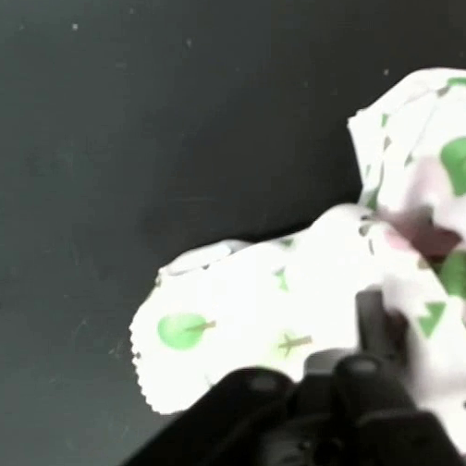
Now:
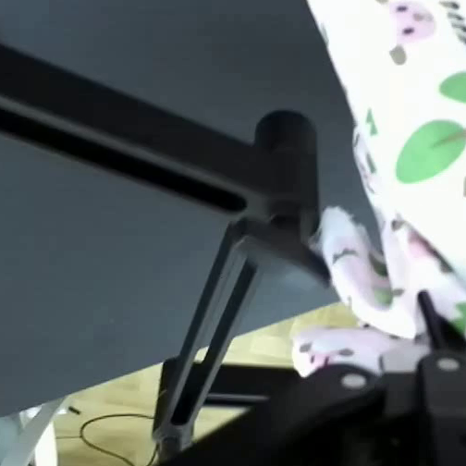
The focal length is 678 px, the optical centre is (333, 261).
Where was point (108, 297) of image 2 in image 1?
out of view
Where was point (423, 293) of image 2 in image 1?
moved
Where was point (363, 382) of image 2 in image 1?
on the gripper
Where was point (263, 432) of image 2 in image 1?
on the gripper
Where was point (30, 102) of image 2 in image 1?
out of view
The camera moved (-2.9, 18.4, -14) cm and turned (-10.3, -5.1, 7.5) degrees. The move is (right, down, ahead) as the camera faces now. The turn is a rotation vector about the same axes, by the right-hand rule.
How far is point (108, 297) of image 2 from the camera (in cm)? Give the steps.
Match in image 1: out of view, so can't triangulate
Depth ≈ 61.7 cm
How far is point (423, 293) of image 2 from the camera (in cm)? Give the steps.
Match in image 1: it moved, so can't triangulate
Depth ≈ 15.9 cm
